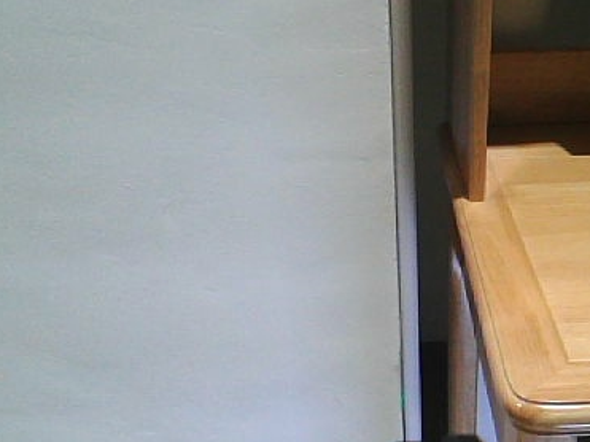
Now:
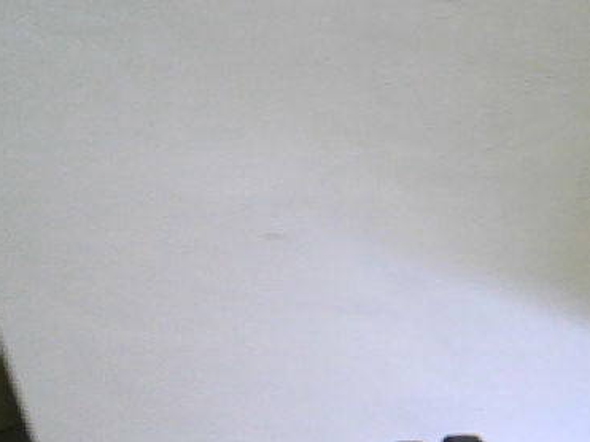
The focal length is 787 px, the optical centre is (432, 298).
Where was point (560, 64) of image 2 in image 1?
[232, 100]
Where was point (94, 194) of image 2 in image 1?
out of view
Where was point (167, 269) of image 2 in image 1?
out of view
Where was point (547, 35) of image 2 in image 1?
[210, 67]
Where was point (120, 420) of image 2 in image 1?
out of view
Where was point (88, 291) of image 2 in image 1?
out of view
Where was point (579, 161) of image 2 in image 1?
[276, 207]
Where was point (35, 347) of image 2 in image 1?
out of view
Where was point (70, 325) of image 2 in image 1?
out of view
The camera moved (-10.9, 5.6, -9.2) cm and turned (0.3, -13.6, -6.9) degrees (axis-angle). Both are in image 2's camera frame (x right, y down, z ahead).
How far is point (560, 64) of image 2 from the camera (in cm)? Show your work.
Match in image 1: (232, 100)
Lens distortion: small
Corrected for the turn = (232, 100) rotated by (-0.3, 13.6, 6.9) degrees = (447, 99)
Shift in x = 447 − 560 = -113 px
Pixels from centre = 447 − 432 = 15 px
Depth = (focal length × move right − pixels from centre × move ahead) ÷ shift = (787 × (-10.9) − 15 × (-9.2)) ÷ (-113) = (-8578.3 − (-138)) ÷ (-113) = -8440.3 ÷ (-113) = 74.7 cm
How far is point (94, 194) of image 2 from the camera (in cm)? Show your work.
Match in image 1: out of view, so can't triangulate
Depth ≈ 94.1 cm
